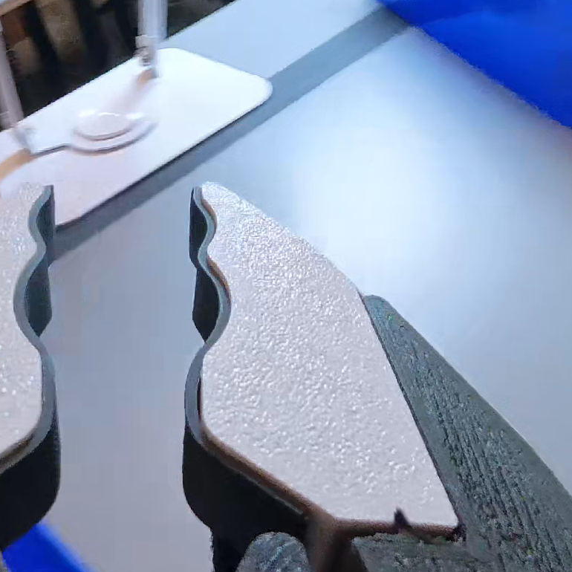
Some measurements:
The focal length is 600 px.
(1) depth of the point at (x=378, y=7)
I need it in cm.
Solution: 55.8
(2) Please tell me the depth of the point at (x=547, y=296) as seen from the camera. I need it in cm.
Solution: 33.0
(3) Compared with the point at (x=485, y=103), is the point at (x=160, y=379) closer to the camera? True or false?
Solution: true
